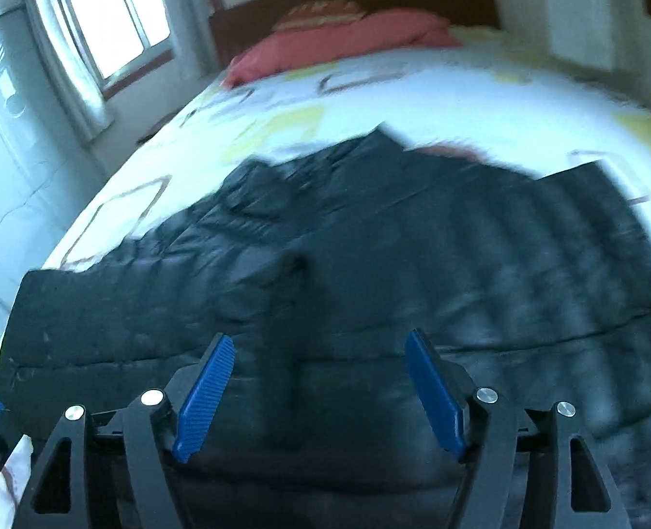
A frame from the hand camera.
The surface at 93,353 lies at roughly 197 millimetres from the camera.
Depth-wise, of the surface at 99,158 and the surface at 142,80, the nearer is the surface at 142,80.
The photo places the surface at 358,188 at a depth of 250 millimetres.
